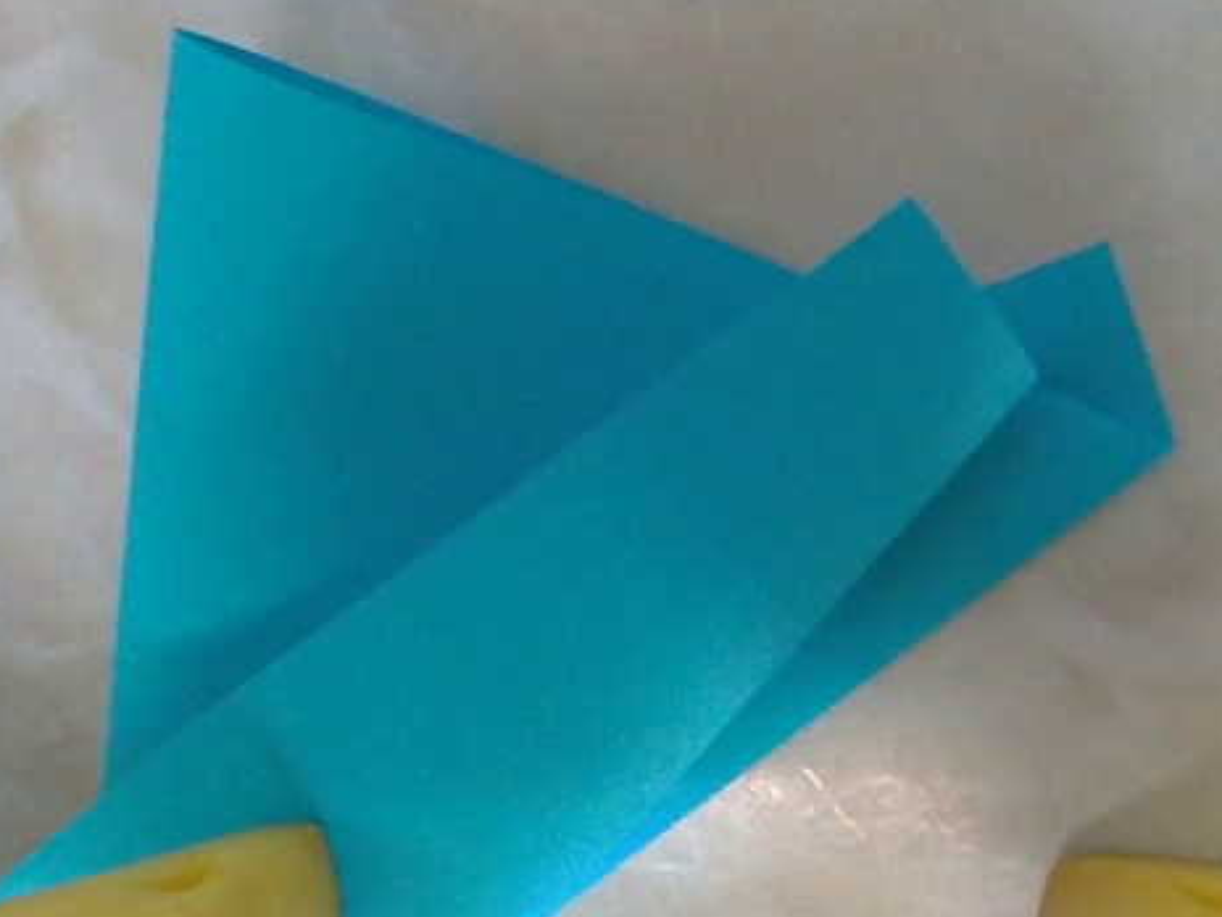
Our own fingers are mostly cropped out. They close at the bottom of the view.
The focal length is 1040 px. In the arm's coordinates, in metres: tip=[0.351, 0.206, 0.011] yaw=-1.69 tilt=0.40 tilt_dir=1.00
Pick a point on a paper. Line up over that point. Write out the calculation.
Paper: pixel (538, 499)
Going straight down, the gripper lands at: (753, 848)
Offset right in the image ≈ -0.013 m
Offset up in the image ≈ 0.037 m
Image right, in the arm's axes = (cos(yaw), sin(yaw)) = (cos(-1.69), sin(-1.69)) = (-0.119, -0.993)
Image up, in the arm's axes = (-sin(yaw), cos(yaw)) = (0.993, -0.119)
Move = offset right × image right + offset up × image up = -0.013 × (-0.119, -0.993) + 0.037 × (0.993, -0.119) = (0.038, 0.009) m
Target = tip + move = (0.351, 0.206) + (0.038, 0.009) = (0.389, 0.215) m
Distance to move = √(0.038² + 0.009²) = 0.039 m
Lined up to begin with (within 0.02 m)? 0.039 ≥ 0.02, so no
